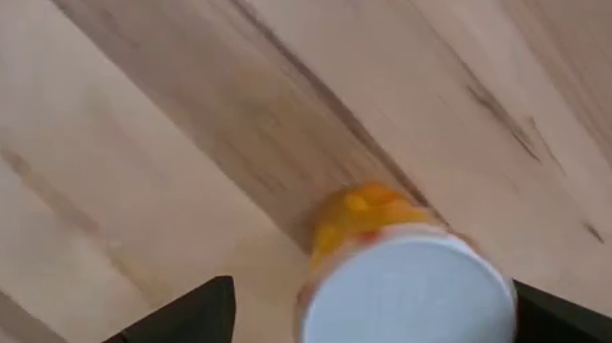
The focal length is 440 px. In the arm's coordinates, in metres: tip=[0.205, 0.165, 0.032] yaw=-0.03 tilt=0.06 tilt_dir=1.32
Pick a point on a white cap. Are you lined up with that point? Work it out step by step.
White cap: at (408, 331)
Going straight down, the gripper lands at: (370, 292)
Offset right in the picture ≈ 0.005 m
Offset up in the picture ≈ 0.001 m
Picture right, in the arm's axes = (cos(yaw), sin(yaw)) = (cos(-0.03), sin(-0.03)) = (1.000, -0.030)
Picture up, in the arm's axes = (-sin(yaw), cos(yaw)) = (0.030, 1.000)
Move = offset right × picture right + offset up × picture up = 0.005 × (1.000, -0.030) + 0.001 × (0.030, 1.000) = (0.005, 0.001) m
Goal = tip + move = (0.205, 0.165) + (0.005, 0.001) = (0.210, 0.166) m
Length of the move = √(0.005² + 0.001²) = 0.005 m
Lined up (within 0.02 m)? 0.005 < 0.02, so yes
